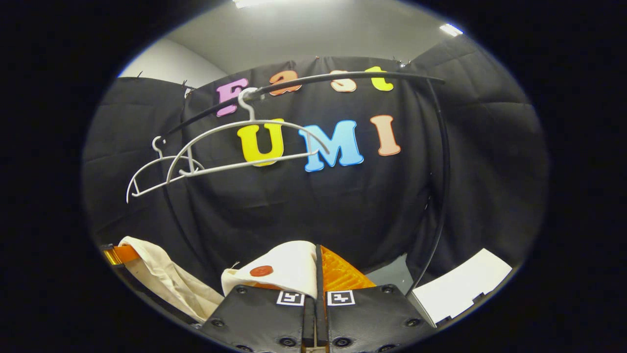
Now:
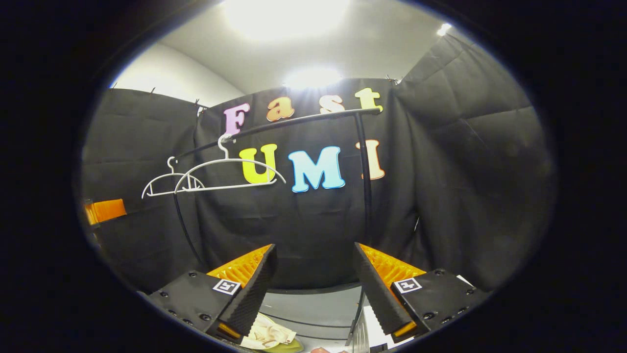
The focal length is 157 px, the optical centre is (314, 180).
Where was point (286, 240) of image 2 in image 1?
[299, 228]
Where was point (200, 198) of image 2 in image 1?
[193, 190]
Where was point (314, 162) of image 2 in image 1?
[329, 136]
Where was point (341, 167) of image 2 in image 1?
[359, 142]
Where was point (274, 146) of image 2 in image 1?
[281, 121]
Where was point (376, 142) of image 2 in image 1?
[390, 118]
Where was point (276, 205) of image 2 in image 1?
[285, 189]
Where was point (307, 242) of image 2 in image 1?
[324, 227]
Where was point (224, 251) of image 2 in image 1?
[227, 250]
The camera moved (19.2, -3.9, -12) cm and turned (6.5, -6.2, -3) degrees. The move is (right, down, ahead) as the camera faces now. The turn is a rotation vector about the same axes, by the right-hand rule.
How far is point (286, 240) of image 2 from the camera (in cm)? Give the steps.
Match in image 1: (299, 228)
Lens distortion: too large to triangulate
Estimated depth ≈ 102.3 cm
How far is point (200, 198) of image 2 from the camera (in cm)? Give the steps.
Match in image 1: (193, 190)
Lens distortion: too large to triangulate
Estimated depth ≈ 100.7 cm
